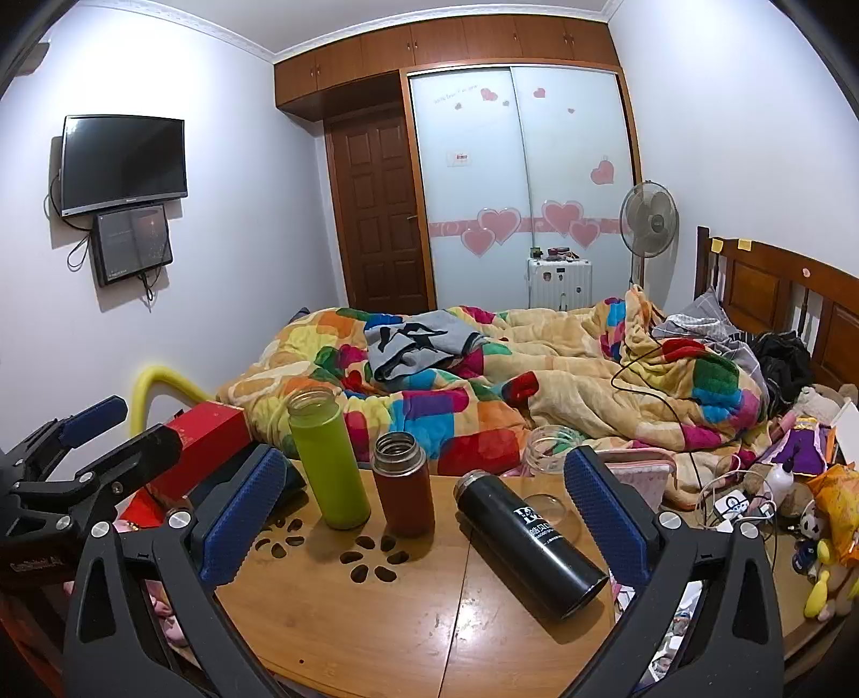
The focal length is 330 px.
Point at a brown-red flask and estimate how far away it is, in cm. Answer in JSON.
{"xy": [403, 486], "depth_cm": 33.0}
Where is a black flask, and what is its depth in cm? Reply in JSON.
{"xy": [532, 543], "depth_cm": 27.1}
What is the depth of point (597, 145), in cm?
165.3
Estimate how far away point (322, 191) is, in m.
2.691
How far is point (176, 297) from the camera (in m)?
1.268
